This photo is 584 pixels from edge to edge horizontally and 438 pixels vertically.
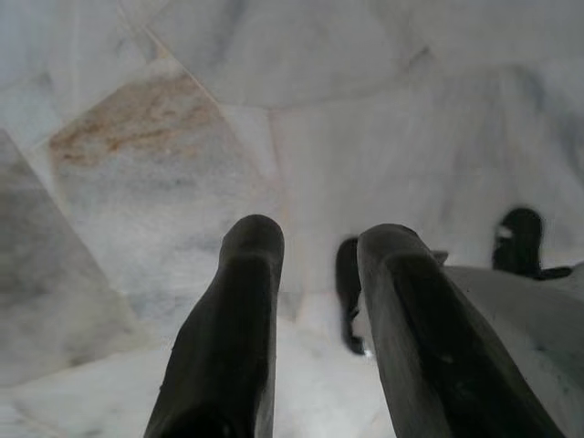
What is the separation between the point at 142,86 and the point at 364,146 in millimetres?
376

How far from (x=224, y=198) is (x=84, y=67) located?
312 mm

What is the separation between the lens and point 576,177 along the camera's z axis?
0.610 metres

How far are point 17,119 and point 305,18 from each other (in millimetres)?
500

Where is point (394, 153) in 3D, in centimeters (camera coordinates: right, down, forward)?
(16.4, -10.6, 60.5)

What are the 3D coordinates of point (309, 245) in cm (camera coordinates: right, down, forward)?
(2.4, 4.6, 61.5)

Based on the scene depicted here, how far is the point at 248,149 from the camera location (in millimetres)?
601

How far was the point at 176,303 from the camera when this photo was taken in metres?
0.621

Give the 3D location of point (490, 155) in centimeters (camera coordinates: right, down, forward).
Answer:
(32.5, -10.3, 60.6)

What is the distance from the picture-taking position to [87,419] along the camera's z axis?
0.635 meters

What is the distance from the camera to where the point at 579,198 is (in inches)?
24.10

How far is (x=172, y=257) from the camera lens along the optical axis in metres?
0.615

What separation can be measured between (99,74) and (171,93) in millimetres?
120

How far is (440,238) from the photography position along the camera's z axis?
2.024 feet

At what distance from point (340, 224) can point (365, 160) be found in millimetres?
113

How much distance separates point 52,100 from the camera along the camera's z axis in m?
0.594

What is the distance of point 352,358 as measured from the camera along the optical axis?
63.0cm

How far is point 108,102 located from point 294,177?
0.329m
